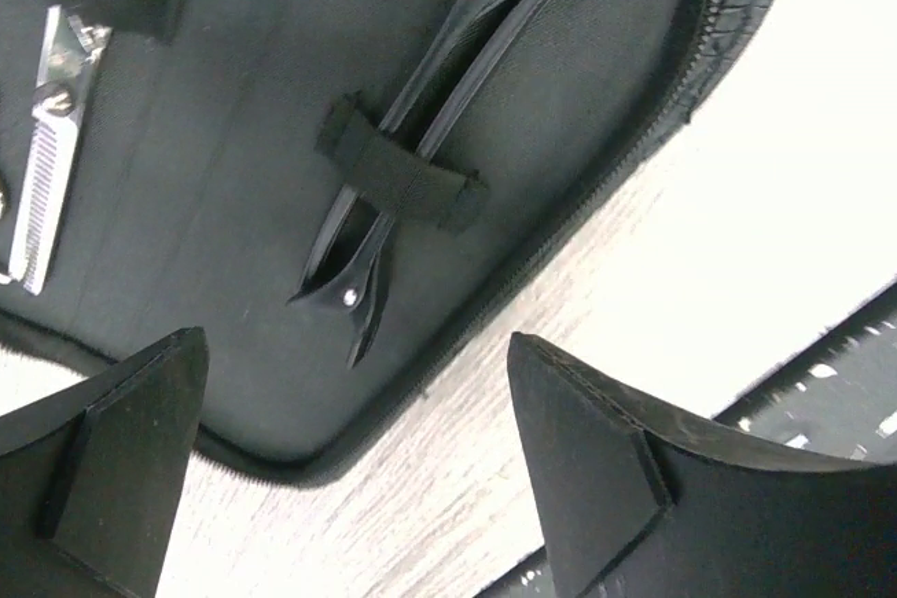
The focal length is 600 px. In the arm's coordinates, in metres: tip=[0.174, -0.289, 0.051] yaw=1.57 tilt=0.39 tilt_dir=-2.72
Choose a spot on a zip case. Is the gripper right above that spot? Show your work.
Zip case: pixel (364, 110)
Where the gripper would land: (369, 291)
Offset right in the picture: about -0.001 m
Offset up in the picture: about 0.052 m
Picture right, in the arm's axes = (cos(yaw), sin(yaw)) = (cos(1.57), sin(1.57)) = (0.001, 1.000)
Picture up, in the arm's axes = (-sin(yaw), cos(yaw)) = (-1.000, 0.001)
Move = offset right * picture right + offset up * picture up = -0.001 * (0.001, 1.000) + 0.052 * (-1.000, 0.001) = (-0.052, -0.001) m
New position = tip + move = (0.174, -0.289) + (-0.052, -0.001) = (0.122, -0.290) m
Distance to move = sqrt((-0.052)^2 + (-0.001)^2) = 0.052 m
Lined up (within 0.02 m)? 0.052 >= 0.02, so no
